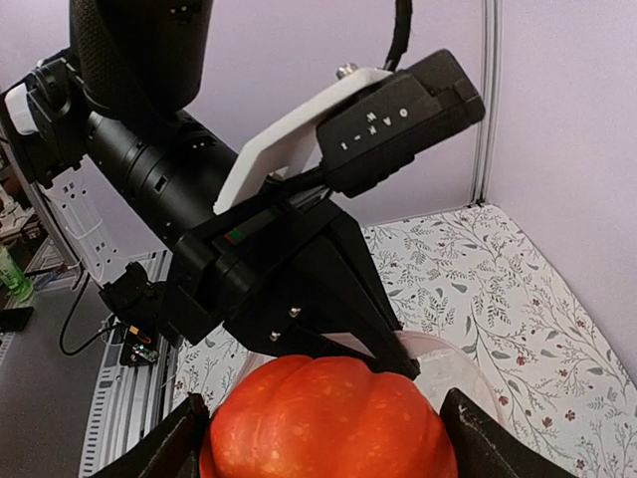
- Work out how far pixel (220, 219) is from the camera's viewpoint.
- 112 millimetres
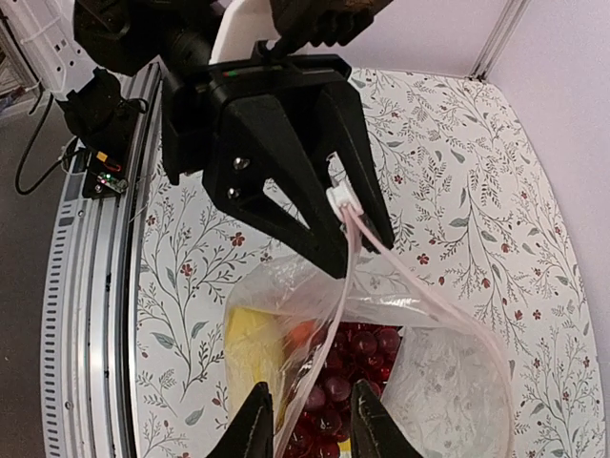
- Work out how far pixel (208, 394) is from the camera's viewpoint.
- 331 millimetres
